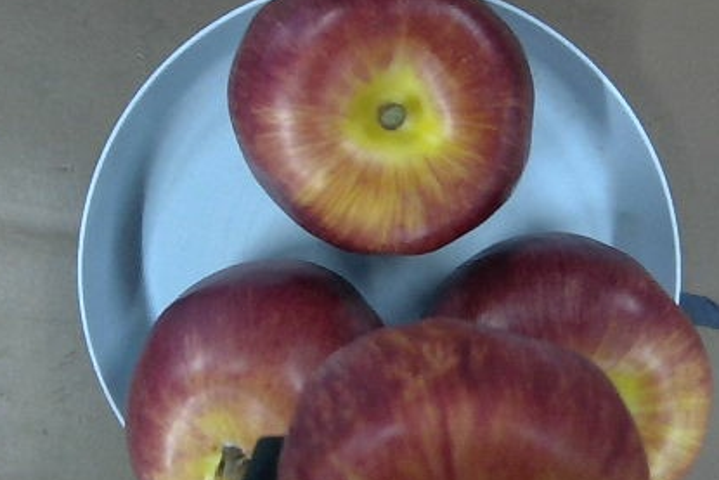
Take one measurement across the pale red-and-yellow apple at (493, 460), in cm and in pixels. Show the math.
Physical span ≈ 5.6 cm
Edges: (281, 460), (645, 460)
Span in pixels = 645 − 281 = 364 px
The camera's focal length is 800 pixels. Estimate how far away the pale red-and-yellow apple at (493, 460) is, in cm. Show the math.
Depth = focal length × physical span / span in pixels = 800 × 5.6 / 364 = 12.3 cm
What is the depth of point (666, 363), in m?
0.193
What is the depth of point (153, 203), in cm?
25.8
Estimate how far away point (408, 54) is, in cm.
18.6
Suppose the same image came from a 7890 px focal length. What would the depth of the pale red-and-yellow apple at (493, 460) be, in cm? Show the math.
Depth = focal length × physical span / span in pixels = 7890 × 5.6 / 364 = 121.4 cm
